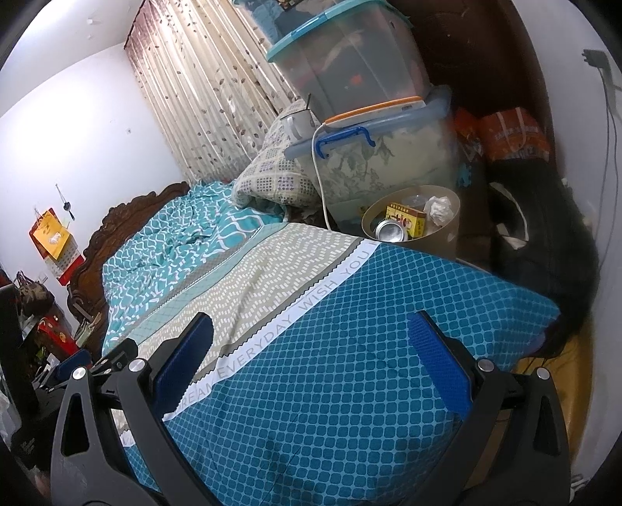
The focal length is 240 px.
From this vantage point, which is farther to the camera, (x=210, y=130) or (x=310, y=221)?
(x=210, y=130)

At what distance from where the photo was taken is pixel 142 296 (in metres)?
0.90

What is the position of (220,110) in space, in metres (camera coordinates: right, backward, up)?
(-0.659, -1.466, 1.022)

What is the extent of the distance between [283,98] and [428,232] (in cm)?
122.3

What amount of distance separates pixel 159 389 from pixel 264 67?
5.034 feet

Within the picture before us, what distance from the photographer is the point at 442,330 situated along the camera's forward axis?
21.2cm

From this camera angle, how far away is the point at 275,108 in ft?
4.17

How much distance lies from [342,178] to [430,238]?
32.4cm

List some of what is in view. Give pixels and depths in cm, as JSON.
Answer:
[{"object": "crushed can", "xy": [390, 230], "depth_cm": 42.9}, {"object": "round beige bin", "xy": [411, 225], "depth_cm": 42.4}, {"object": "bedspread", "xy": [311, 350], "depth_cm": 27.8}]

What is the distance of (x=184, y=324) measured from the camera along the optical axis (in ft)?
1.54

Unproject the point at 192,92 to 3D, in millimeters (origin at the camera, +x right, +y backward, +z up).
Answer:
(-965, -1478, 1286)

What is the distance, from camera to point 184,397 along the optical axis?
28.2cm

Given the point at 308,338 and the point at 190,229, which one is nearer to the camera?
the point at 308,338

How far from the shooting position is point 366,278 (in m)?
0.34

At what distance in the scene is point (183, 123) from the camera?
5.899ft

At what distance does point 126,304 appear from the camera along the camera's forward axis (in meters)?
0.88

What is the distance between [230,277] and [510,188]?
0.93m

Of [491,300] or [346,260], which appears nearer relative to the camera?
[491,300]
